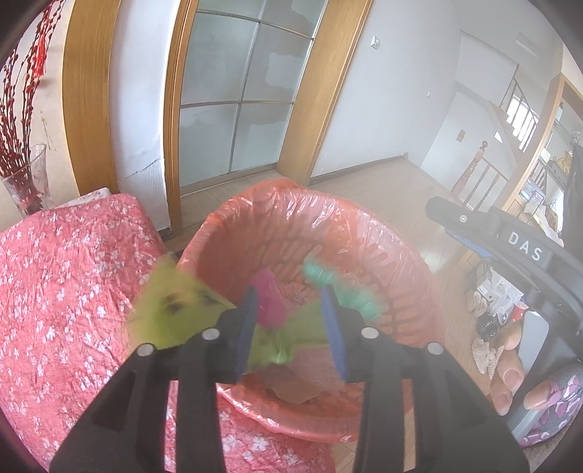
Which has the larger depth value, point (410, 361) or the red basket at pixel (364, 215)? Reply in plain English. Depth comparison of point (410, 361) and the red basket at pixel (364, 215): the farther is the red basket at pixel (364, 215).
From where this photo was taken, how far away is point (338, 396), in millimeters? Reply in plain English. The camera is separated from point (338, 396) by 236 mm.
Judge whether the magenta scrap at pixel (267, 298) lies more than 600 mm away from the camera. No.
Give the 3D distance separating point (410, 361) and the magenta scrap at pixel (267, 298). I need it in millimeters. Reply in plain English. Point (410, 361) and the magenta scrap at pixel (267, 298) sit about 250 mm from each other.
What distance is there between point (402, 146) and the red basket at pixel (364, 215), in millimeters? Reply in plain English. In the real scene, point (402, 146) and the red basket at pixel (364, 215) are separated by 3137 mm, point to point.
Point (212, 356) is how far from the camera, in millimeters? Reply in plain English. The camera sees point (212, 356) at a depth of 68 mm.
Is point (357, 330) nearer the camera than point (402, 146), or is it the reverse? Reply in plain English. Comparing point (357, 330) with point (402, 146), the nearer to the camera is point (357, 330).
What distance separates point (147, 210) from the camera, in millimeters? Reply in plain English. In camera coordinates, point (147, 210) has a depth of 811 mm.
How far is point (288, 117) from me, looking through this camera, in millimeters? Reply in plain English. From the lens, point (288, 117) is about 1437 mm away.
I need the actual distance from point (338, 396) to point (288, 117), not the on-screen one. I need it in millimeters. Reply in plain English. The real-world distance between point (338, 396) and point (288, 117) is approximately 1610 mm.
